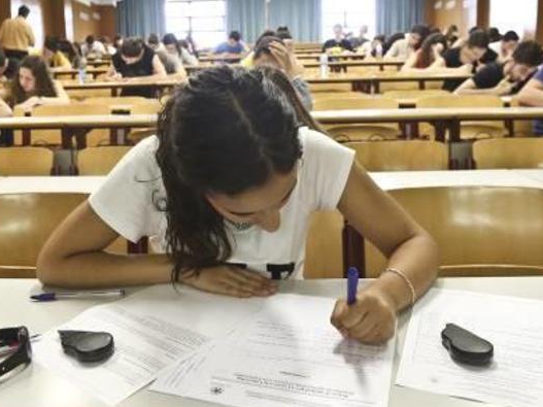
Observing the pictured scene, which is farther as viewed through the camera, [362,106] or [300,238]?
[362,106]

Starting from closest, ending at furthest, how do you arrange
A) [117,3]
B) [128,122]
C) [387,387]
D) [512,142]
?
[387,387]
[512,142]
[128,122]
[117,3]

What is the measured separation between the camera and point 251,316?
1106mm

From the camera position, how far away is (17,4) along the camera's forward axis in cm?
1120

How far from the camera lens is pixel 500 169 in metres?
2.76

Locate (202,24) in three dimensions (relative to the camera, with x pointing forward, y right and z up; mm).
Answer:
(20501, -2234, 5796)

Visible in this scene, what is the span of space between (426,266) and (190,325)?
456 millimetres

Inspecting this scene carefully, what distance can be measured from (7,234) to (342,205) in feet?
3.28

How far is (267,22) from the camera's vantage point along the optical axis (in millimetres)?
19962

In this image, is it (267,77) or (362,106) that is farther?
(362,106)

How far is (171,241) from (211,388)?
17.6 inches

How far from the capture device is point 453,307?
3.76 feet

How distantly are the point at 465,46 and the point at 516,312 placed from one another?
21.3 feet

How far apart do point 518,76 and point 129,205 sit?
4721 mm

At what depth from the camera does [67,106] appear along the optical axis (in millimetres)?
4475

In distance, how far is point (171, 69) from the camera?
7448 millimetres

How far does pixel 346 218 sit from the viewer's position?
4.58 feet

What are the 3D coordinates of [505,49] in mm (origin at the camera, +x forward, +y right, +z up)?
(7610, 2735, 1802)

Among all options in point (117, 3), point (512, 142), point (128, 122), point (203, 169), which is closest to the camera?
point (203, 169)

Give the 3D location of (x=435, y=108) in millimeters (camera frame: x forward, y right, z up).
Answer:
(4005, 1011, 588)

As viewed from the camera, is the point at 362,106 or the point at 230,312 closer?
the point at 230,312

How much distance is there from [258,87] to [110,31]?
19.3 meters

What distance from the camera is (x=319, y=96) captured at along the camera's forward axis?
5.07m
